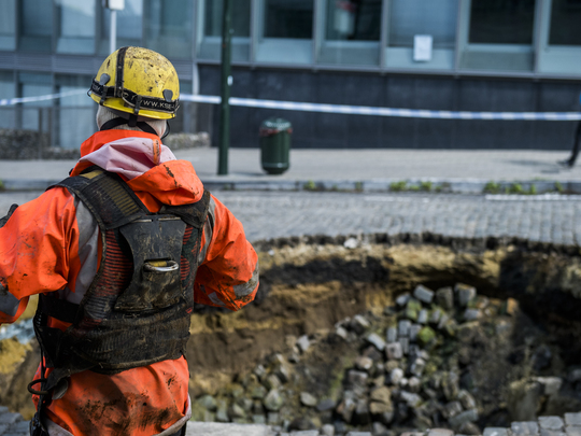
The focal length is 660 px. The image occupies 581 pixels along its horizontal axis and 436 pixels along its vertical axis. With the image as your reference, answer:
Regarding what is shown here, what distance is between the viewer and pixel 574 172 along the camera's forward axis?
11733 millimetres

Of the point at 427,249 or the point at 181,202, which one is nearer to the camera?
the point at 181,202

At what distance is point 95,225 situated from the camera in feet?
6.33

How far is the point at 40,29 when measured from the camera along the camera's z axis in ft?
60.2

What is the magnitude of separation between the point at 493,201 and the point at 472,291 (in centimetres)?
320

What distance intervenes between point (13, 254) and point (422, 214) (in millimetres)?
6951

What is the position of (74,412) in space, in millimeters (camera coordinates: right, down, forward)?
(-675, 610, 2065)

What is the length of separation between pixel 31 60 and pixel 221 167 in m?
9.70

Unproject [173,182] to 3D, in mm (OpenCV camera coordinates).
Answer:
(-346, -105, 1956)

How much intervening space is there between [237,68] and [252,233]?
1023cm

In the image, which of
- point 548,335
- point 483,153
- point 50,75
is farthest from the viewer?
point 50,75

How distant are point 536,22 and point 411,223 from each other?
33.0 feet

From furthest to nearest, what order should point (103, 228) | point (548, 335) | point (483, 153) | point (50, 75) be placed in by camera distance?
point (50, 75), point (483, 153), point (548, 335), point (103, 228)

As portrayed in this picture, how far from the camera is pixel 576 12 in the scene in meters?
15.5

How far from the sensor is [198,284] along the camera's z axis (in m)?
2.47

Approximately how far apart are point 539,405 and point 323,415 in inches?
72.3

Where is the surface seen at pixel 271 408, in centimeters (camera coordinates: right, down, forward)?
(-17, 173, 597)

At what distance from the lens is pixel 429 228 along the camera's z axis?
24.3 ft

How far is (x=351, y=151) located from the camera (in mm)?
16100

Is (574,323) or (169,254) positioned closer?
(169,254)

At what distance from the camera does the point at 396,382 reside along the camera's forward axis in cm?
606

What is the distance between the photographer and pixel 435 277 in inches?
272

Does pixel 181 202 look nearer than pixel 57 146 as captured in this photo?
Yes
